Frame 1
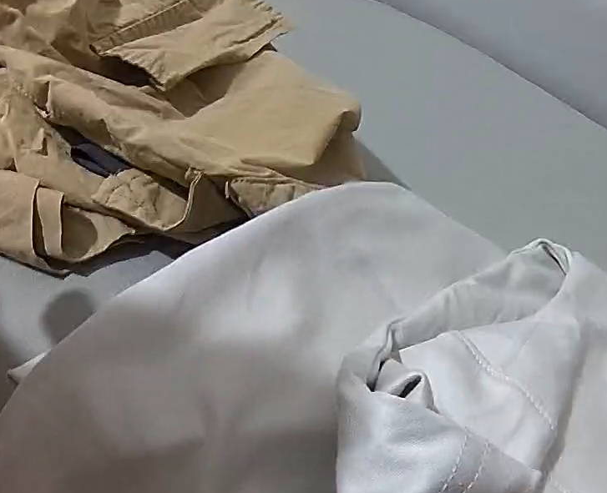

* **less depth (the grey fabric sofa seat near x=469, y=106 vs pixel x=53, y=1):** pixel x=53, y=1
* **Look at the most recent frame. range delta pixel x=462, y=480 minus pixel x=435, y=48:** -46.8 centimeters
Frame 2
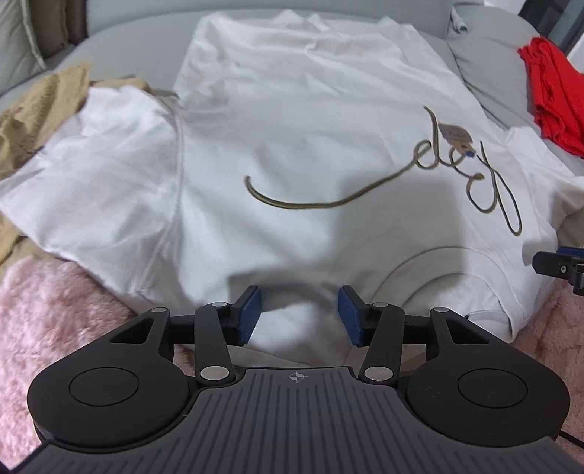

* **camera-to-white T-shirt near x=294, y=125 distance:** 23.9 centimeters
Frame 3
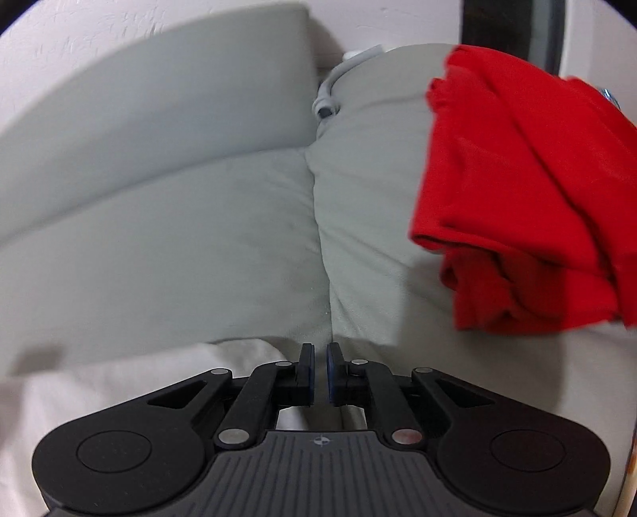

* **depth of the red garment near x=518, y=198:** 11.9 centimeters
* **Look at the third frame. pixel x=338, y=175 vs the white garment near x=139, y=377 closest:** the white garment near x=139, y=377
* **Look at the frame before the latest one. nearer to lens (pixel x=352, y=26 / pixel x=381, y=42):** pixel x=381, y=42
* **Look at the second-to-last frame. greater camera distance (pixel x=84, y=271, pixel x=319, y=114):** pixel x=319, y=114
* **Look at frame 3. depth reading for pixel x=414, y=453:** 4.9 centimeters
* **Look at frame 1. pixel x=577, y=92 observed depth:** 58.4 centimeters
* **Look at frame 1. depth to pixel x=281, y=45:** 49.6 centimeters
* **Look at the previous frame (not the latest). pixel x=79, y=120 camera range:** 18.2 centimeters
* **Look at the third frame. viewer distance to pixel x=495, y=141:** 13.7 centimeters
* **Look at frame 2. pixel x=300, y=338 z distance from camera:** 16.1 centimeters
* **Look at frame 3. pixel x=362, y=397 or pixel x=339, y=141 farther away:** pixel x=339, y=141
